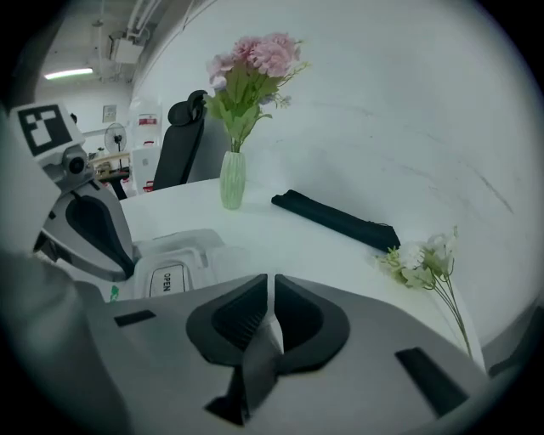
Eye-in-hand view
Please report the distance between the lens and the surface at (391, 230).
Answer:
Around 0.288 m.
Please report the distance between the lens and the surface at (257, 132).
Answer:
Around 0.438 m.
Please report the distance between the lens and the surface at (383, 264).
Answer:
Around 0.199 m.
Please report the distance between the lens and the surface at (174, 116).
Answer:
Around 0.489 m.
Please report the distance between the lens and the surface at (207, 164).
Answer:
Around 0.627 m.
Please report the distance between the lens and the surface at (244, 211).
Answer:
Around 0.305 m.
